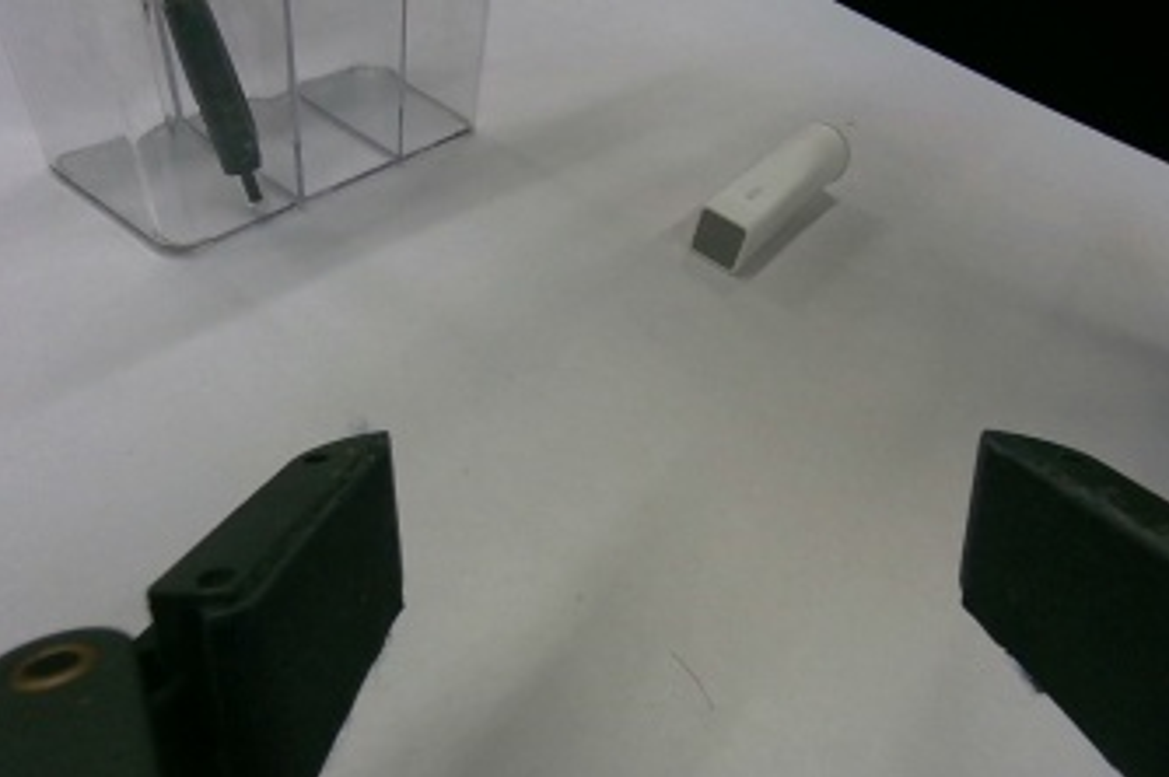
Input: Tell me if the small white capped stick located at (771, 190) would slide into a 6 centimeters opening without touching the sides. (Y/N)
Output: Y.
